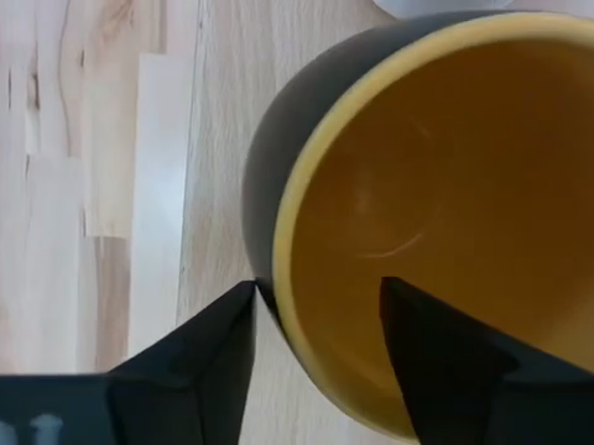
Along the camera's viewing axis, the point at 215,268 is 13 in out.
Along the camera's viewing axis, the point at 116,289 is 13 in out.
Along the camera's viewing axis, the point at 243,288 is 4 in out.
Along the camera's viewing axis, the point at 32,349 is 13 in out.
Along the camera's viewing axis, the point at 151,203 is 13 in out.
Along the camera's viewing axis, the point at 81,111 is 12 in out.
